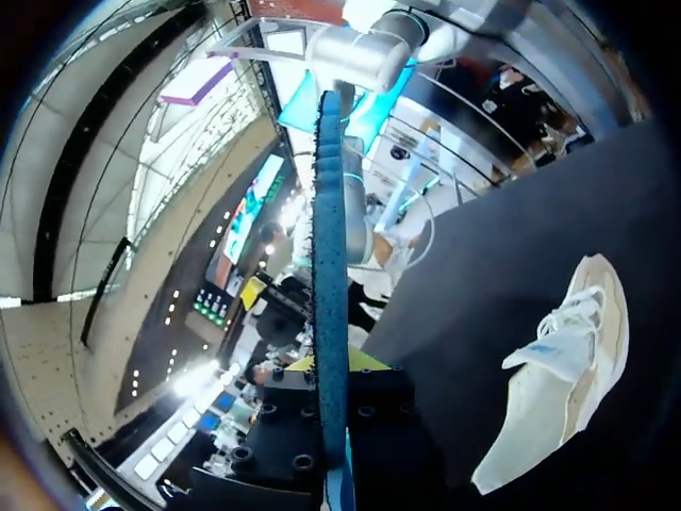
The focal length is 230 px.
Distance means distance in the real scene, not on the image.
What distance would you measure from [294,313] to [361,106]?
1.397 m

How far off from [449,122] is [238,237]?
6297 mm

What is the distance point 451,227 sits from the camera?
2.343 ft

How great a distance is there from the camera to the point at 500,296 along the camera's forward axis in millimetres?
349

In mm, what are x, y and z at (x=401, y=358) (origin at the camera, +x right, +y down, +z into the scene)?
(185, 284, 596)

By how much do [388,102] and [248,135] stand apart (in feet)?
17.614

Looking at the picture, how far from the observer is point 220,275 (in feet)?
20.998

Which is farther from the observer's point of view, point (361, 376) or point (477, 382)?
point (477, 382)

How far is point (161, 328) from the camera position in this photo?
4.974m

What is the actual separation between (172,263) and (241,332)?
3169mm

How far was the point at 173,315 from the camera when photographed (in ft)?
17.853

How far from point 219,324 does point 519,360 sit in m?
7.730

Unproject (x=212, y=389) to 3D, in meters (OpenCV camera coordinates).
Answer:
(-3.959, 4.033, 5.424)

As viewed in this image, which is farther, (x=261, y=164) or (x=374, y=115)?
(x=261, y=164)

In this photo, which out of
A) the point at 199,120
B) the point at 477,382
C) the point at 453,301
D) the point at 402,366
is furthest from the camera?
the point at 199,120

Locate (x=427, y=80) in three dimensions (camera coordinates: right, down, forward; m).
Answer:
(0.749, -1.519, 1.330)

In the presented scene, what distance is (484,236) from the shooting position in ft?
1.607

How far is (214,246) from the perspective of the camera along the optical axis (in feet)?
20.406

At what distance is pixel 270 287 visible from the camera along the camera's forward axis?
30.7cm

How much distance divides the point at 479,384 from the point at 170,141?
5634 millimetres

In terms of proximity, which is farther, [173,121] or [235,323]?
[235,323]

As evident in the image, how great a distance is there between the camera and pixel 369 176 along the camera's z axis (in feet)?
16.331

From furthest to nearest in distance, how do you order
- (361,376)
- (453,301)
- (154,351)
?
(154,351) > (453,301) > (361,376)
